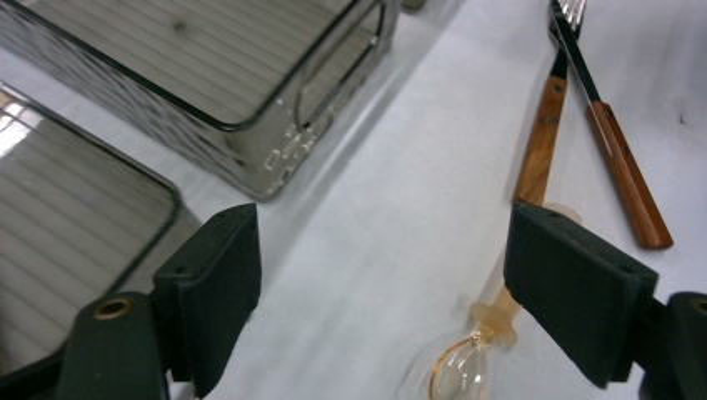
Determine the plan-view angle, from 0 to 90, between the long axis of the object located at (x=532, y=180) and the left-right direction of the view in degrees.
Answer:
68°.
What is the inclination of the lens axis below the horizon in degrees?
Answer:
67°.
